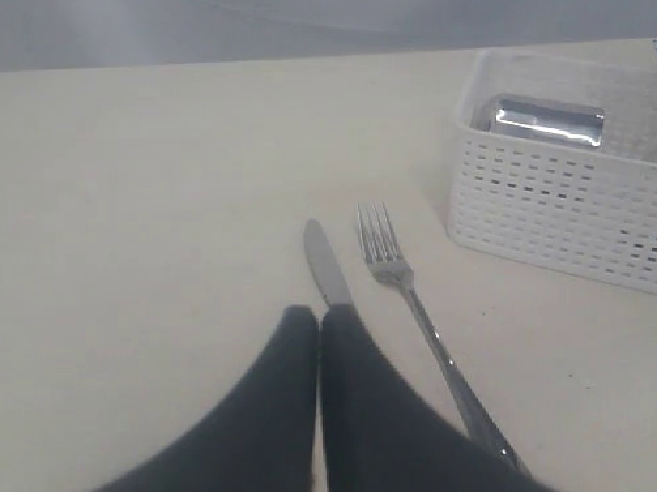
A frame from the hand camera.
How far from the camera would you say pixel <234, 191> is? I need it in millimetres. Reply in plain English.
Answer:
From where the picture was taken, pixel <234, 191> is about 470mm away.
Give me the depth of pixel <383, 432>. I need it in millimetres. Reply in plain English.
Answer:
In camera coordinates, pixel <383, 432> has a depth of 74mm.
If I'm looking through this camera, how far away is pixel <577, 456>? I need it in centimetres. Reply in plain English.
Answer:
In camera coordinates, pixel <577, 456> has a depth of 31cm.
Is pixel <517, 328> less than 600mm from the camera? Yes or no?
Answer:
yes
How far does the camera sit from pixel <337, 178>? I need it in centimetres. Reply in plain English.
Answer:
Relative to the camera, pixel <337, 178> sits at a depth of 49cm.
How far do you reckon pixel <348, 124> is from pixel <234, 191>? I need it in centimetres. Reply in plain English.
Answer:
The direct distance between pixel <348, 124> and pixel <234, 191> works out to 14cm.
